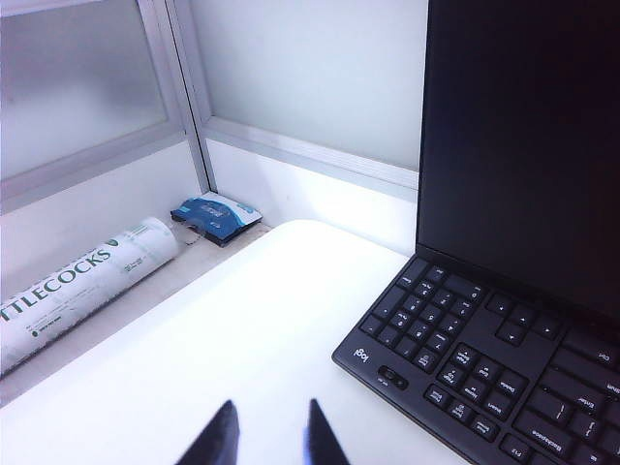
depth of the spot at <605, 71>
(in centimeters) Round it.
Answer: 24 centimeters
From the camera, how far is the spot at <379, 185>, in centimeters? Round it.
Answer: 52 centimeters
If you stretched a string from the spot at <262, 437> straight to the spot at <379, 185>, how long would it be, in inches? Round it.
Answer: 12 inches
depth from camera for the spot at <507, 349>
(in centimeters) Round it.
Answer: 36 centimeters
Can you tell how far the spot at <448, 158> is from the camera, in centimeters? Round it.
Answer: 34 centimeters
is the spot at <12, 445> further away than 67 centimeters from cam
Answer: no
